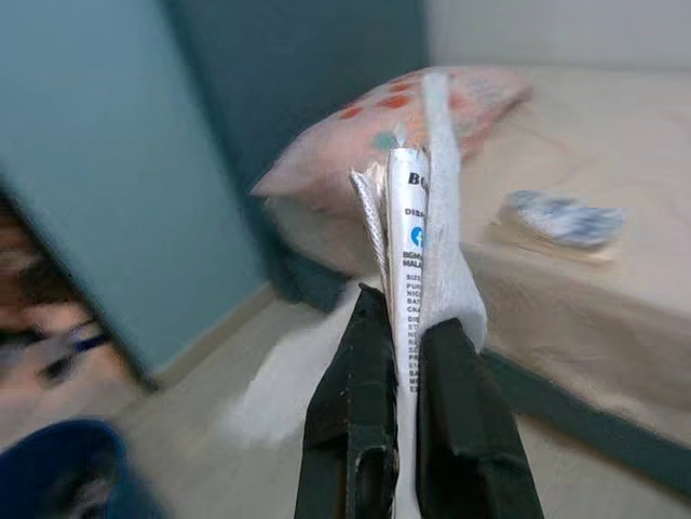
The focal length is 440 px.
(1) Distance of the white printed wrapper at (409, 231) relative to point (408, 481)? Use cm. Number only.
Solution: 4.9
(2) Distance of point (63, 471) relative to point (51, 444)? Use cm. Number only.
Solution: 6.6
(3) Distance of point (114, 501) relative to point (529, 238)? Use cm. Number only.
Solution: 79.6
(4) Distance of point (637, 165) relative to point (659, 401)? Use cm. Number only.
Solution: 42.2
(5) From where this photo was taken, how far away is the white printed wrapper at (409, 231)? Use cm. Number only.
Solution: 9.6
